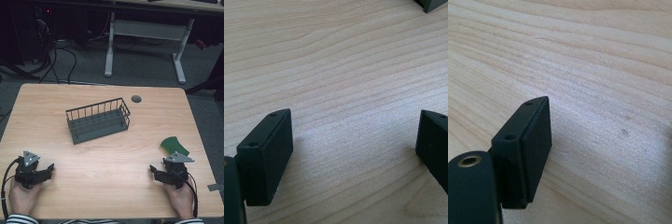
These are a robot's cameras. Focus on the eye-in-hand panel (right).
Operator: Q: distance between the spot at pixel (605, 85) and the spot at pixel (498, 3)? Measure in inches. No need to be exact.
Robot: 4 inches.
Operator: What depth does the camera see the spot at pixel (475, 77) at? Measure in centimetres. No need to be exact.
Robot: 13 centimetres.
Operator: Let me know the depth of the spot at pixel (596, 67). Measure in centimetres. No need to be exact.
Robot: 12 centimetres.
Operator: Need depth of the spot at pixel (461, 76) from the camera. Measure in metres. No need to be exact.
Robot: 0.13 metres.
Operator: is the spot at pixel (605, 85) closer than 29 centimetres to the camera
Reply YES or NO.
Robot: YES.
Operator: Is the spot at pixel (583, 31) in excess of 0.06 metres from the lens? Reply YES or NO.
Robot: YES.
